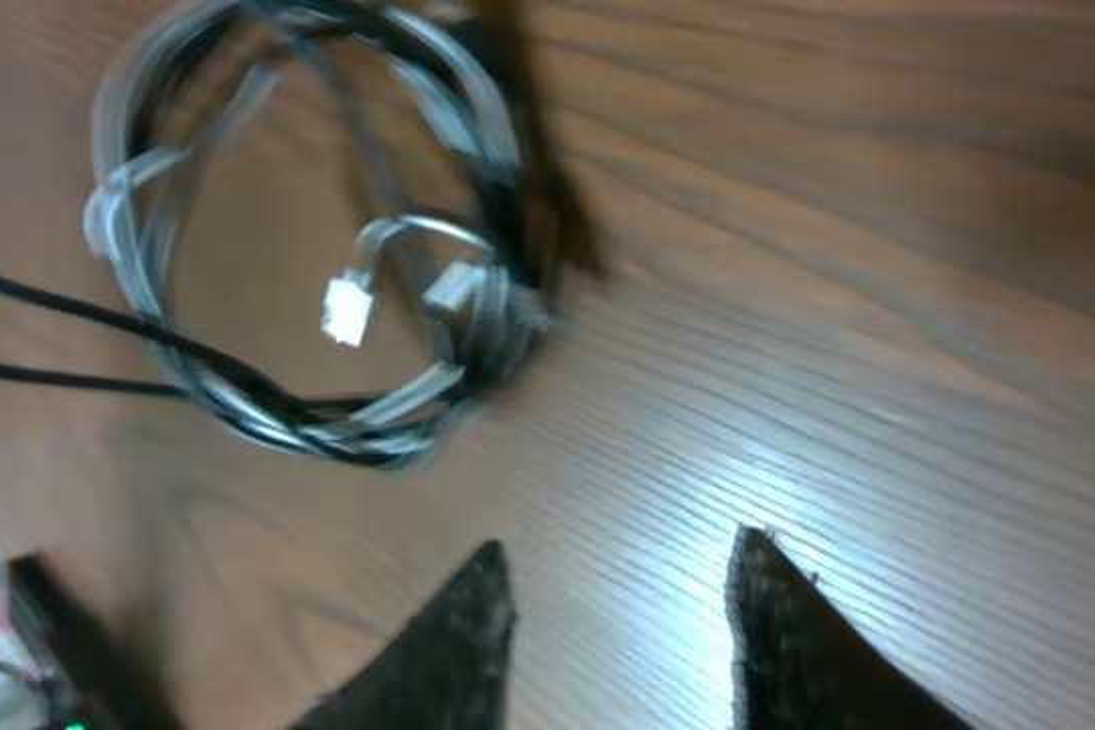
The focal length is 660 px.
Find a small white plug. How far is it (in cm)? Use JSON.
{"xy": [349, 303], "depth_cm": 27.5}
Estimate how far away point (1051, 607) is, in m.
0.15
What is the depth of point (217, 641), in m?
0.38
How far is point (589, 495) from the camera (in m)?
0.22
